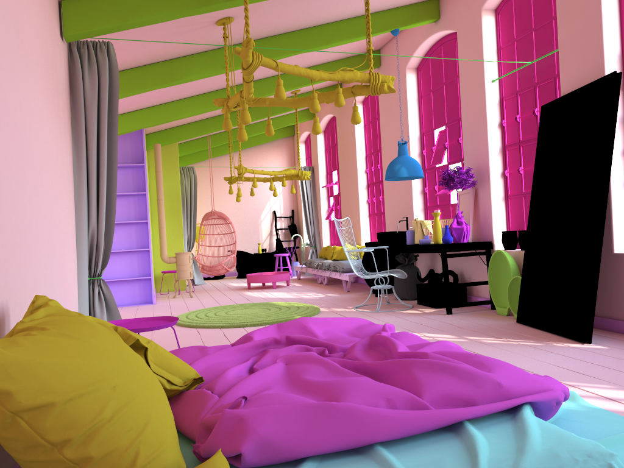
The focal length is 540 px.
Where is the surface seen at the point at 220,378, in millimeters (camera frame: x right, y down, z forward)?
(-398, 603, 2363)

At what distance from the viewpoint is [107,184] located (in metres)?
4.63

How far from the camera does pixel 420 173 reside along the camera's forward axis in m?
7.09

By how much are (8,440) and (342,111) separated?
10460 mm

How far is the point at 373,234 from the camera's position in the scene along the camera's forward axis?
10.6 m

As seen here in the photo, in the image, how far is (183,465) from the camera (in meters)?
1.71

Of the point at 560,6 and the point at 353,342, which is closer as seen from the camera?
the point at 353,342

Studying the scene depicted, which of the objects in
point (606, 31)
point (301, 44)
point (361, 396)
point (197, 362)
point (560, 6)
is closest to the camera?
point (361, 396)

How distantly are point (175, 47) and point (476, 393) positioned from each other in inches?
205

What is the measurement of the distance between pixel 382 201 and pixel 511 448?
8.30 meters

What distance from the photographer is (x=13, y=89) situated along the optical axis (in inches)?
104

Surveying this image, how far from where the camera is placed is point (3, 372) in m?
1.40

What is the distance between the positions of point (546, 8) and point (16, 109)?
528cm

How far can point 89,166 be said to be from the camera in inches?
176

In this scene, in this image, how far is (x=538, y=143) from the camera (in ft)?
18.0

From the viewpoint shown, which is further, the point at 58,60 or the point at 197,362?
the point at 58,60

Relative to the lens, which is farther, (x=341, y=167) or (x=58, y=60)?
(x=341, y=167)

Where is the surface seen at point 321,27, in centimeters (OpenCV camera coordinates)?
(12, -271, 687)

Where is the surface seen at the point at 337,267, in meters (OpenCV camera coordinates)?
(0.46, 0.49, 9.77)

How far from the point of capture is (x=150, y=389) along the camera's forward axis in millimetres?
1803

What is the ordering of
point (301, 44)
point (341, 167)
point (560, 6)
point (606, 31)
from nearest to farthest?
point (606, 31) < point (560, 6) < point (301, 44) < point (341, 167)

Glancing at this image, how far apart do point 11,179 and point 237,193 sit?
7.67m

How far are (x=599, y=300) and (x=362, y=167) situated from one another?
629 centimetres
